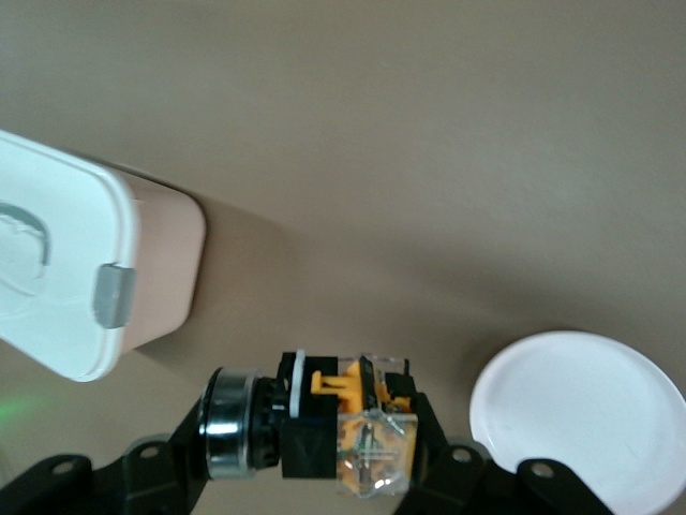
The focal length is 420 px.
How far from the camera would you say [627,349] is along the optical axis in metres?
0.366

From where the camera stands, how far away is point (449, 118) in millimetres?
423

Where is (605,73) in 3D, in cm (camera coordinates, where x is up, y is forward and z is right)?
(16.6, 36.8, 23.2)

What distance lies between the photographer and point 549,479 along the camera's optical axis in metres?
0.099

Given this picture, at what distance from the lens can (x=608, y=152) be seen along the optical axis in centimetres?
37.2

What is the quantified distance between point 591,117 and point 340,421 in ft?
1.257

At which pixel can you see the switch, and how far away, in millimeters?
[327,429], 120 millimeters

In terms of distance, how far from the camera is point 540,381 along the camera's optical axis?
40.7cm

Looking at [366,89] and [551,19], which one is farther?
[366,89]

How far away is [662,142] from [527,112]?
115mm

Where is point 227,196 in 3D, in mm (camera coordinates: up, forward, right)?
(81, 537, -153)

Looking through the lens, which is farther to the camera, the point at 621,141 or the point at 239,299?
the point at 239,299

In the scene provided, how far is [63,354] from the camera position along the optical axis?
1.470ft

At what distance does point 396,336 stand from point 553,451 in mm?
191

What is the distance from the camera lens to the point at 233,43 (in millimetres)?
515

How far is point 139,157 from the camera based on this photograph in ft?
1.937

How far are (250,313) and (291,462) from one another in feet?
1.409
